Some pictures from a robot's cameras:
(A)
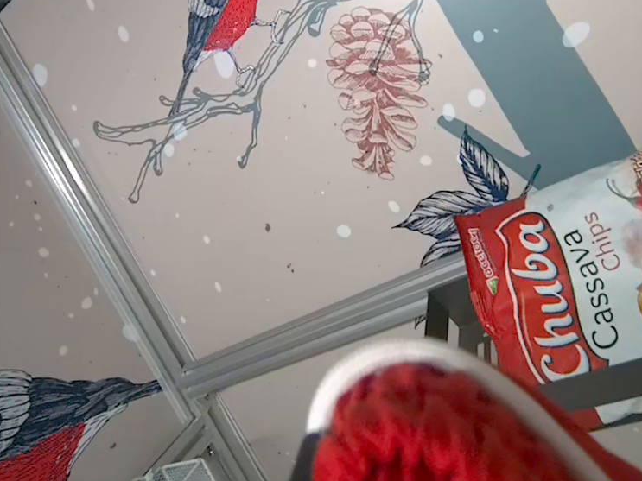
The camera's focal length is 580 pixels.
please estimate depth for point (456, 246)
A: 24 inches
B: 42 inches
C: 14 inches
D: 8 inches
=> A
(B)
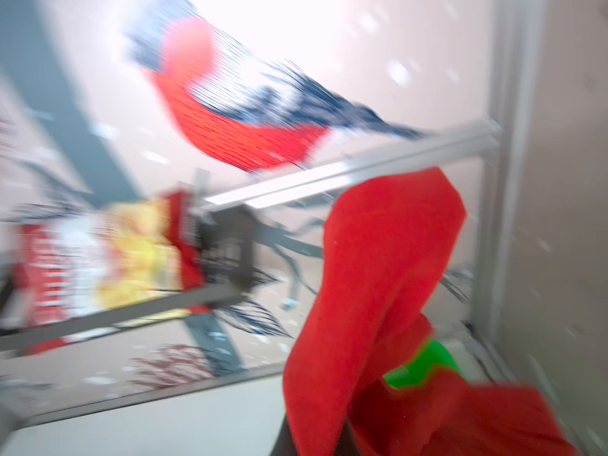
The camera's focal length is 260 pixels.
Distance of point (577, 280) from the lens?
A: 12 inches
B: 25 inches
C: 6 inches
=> A
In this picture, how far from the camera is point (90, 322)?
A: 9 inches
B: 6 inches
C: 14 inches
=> C
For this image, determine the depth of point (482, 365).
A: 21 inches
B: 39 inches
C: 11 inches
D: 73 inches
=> A
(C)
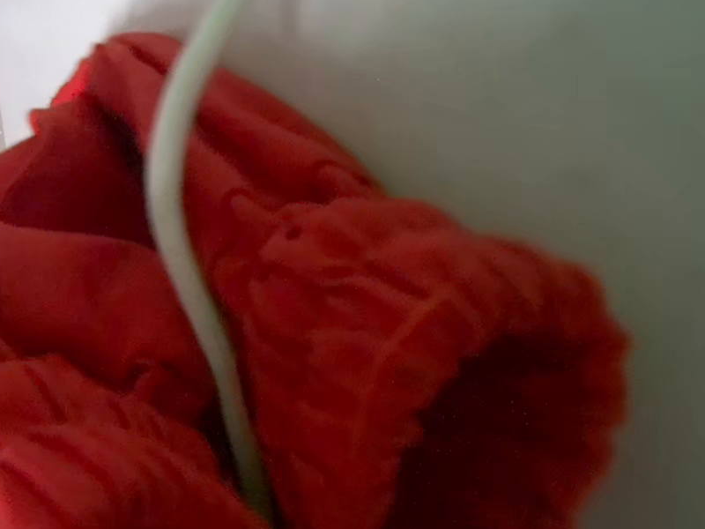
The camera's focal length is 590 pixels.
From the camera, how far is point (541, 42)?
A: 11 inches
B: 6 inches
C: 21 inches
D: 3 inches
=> D
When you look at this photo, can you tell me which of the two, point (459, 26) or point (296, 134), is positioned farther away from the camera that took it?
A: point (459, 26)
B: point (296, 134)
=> B
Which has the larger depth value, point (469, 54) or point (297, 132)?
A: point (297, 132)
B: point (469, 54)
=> A
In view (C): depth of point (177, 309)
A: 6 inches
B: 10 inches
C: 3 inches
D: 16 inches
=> C
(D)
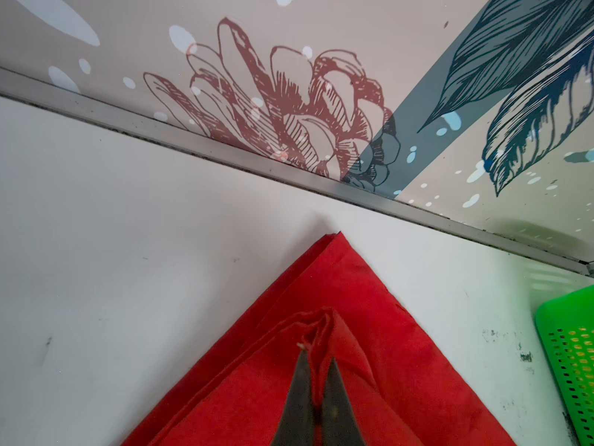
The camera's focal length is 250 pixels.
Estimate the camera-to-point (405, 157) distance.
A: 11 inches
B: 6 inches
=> A
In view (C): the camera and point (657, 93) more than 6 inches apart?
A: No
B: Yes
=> A
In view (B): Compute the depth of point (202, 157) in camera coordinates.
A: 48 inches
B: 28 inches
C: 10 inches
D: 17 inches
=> D
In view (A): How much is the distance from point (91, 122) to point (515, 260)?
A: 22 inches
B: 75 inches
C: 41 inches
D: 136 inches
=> A
